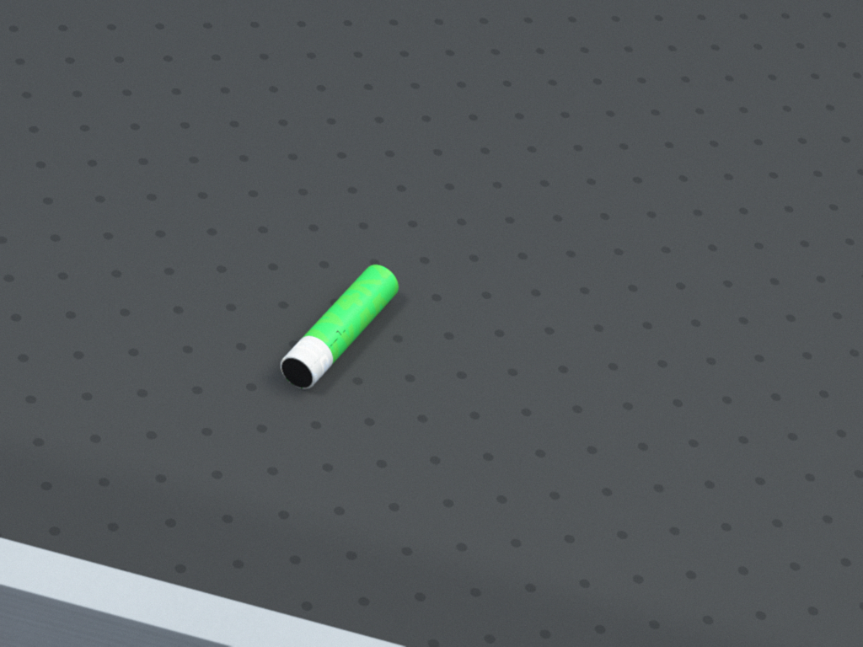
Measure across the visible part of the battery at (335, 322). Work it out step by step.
Real size ≈ 1.0 cm
Endpoints: (325, 313), (354, 340)
Apparent size = √((354 - 325)² + (340 - 313)²) = 40 px
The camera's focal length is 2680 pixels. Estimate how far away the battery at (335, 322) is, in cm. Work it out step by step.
Distance from the camera = focal length · real size / apparent size = 2680 · 1.0 / 40 = 67.0 cm
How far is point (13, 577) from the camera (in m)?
0.364
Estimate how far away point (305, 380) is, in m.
0.694
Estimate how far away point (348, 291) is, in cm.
71.3
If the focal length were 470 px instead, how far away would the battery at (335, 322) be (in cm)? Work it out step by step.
Distance from the camera = focal length · real size / apparent size = 470 · 1.0 / 40 = 11.8 cm
